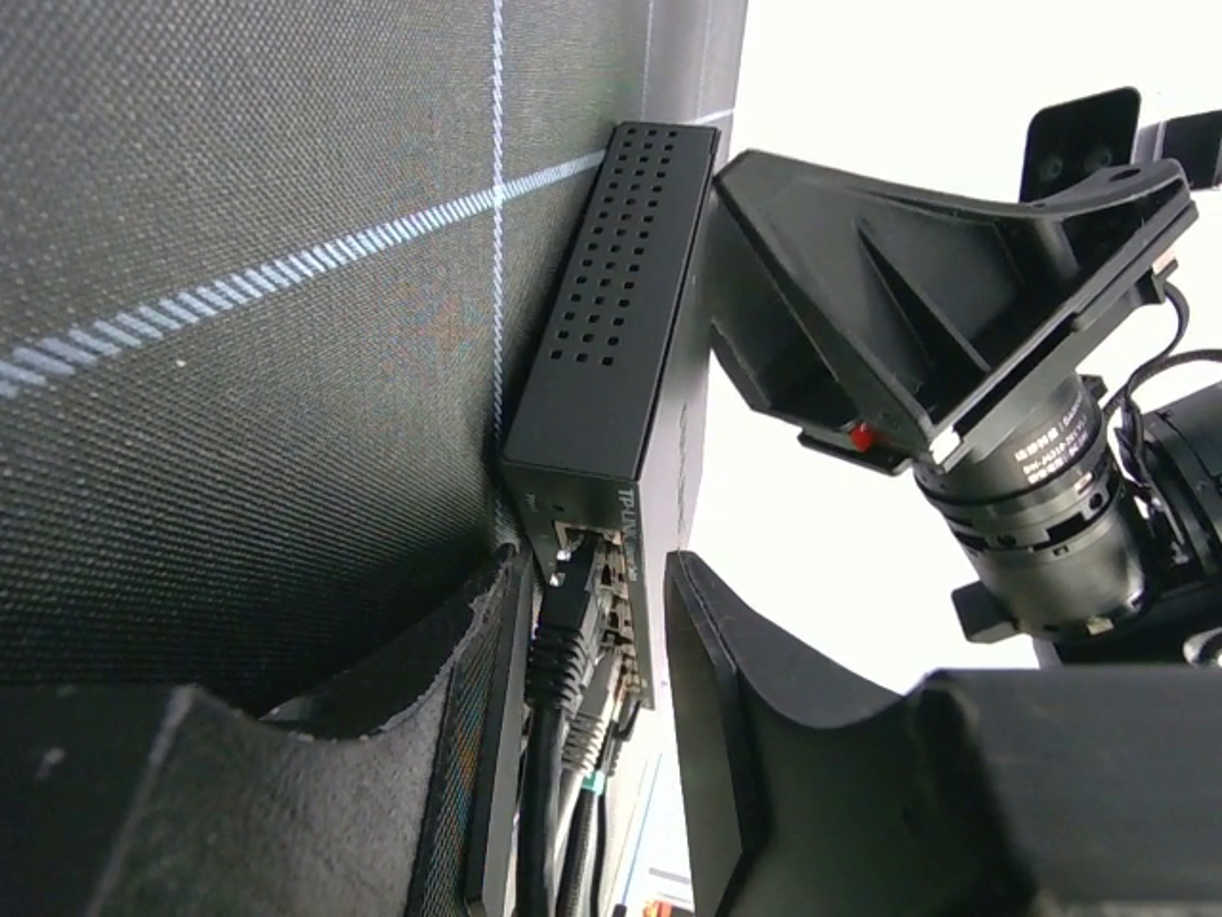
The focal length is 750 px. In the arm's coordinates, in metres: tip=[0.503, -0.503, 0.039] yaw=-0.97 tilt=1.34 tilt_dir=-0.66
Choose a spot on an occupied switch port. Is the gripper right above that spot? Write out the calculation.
Occupied switch port: at (568, 541)
Where the gripper would land: (595, 554)
Error right in the picture: about 0.006 m, ignoring height (the point only appears left of the landing spot because of the viewpoint)
Error up in the picture: about -0.003 m
Picture right, in the arm's axes = (cos(yaw), sin(yaw)) = (cos(-0.97), sin(-0.97)) = (0.565, -0.825)
Picture up, in the arm's axes = (-sin(yaw), cos(yaw)) = (0.825, 0.565)
Move = error right * picture right + error up * picture up = 0.006 * (0.565, -0.825) + (-0.003) * (0.825, 0.565) = (0.001, -0.007) m
Goal = tip + move = (0.503, -0.503) + (0.001, -0.007) = (0.504, -0.510) m
Length of the move = sqrt(0.001^2 + (-0.007)^2) = 0.007 m
Lined up (within 0.02 m)? 0.007 < 0.02, so yes
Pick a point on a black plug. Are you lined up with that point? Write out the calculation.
Black plug: at (560, 612)
Where the gripper would land: (595, 554)
Error right in the picture: about -0.010 m
Error up in the picture: about -0.006 m
Picture right, in the arm's axes = (cos(yaw), sin(yaw)) = (cos(-0.97), sin(-0.97)) = (0.565, -0.825)
Picture up, in the arm's axes = (-sin(yaw), cos(yaw)) = (0.825, 0.565)
Move = error right * picture right + error up * picture up = -0.010 * (0.565, -0.825) + (-0.006) * (0.825, 0.565) = (-0.011, 0.005) m
Goal = tip + move = (0.503, -0.503) + (-0.011, 0.005) = (0.492, -0.498) m
Length of the move = sqrt((-0.011)^2 + 0.005^2) = 0.012 m
Lined up (within 0.02 m)? 0.012 < 0.02, so yes
